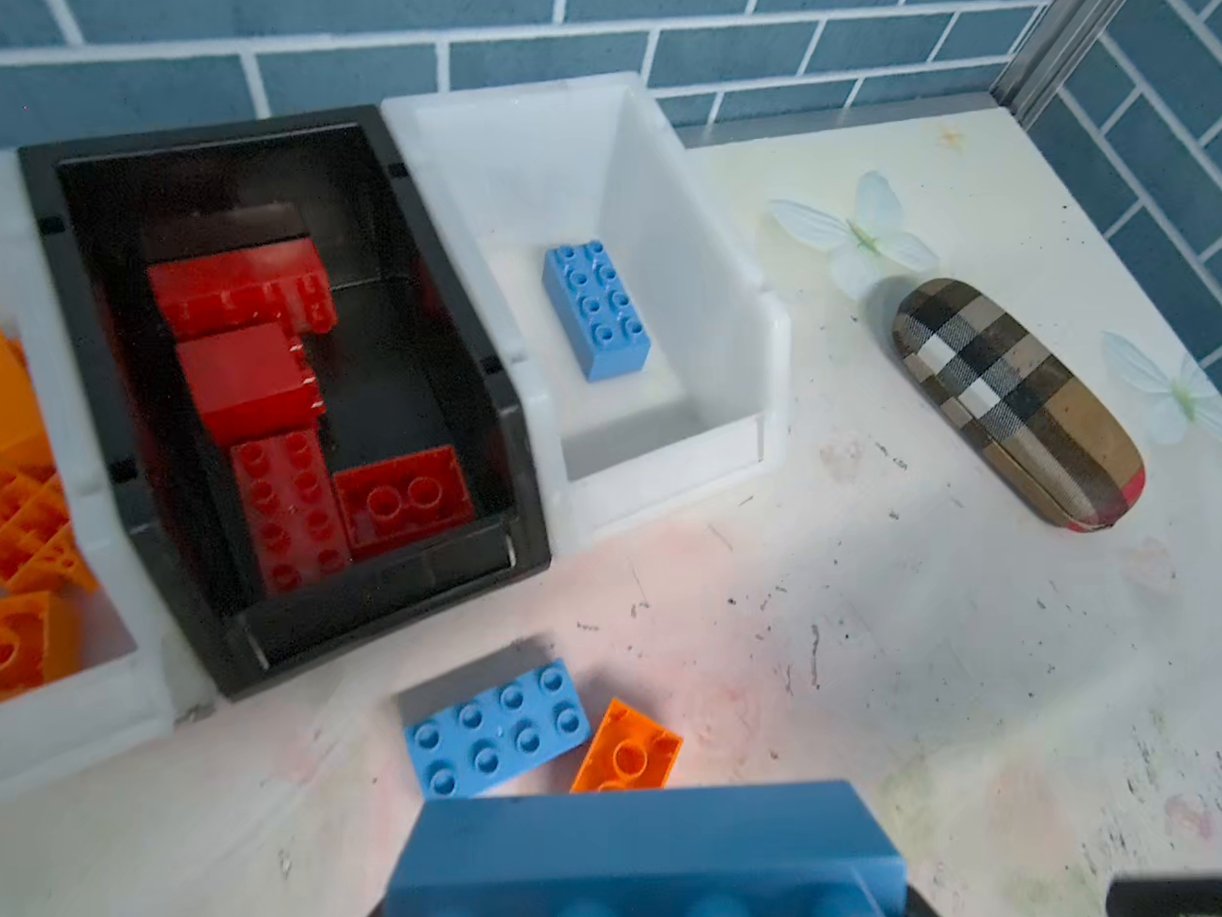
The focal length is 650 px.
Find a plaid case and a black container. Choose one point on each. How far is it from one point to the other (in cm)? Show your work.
Plaid case: at (997, 384), depth: about 35.2 cm
Black container: at (141, 201), depth: about 24.1 cm
Offset across the image: about 37.8 cm
Depth offset = 35.2 - 24.1 = 11.1 cm
Total distance = sqrt(offset across the image^2 + depth offset^2) = sqrt(37.8^2 + 11.1^2) = 39.4 cm
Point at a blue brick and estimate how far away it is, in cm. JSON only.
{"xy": [491, 737], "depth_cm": 24.0}
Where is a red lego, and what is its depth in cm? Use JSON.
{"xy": [252, 380], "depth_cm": 25.4}
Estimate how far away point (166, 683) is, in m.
0.202
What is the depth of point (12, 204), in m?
0.210
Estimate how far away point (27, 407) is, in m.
0.230
